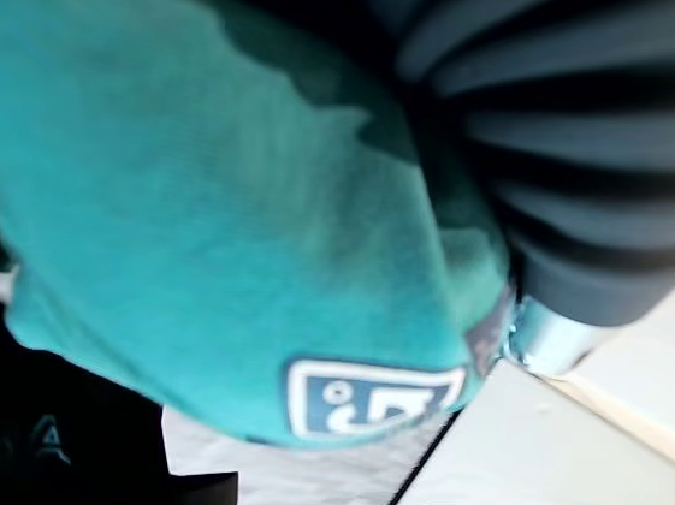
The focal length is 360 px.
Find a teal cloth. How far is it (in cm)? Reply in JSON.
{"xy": [212, 192], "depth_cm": 5.7}
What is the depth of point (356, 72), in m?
0.06
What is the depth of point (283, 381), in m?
0.07
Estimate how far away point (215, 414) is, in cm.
7.4
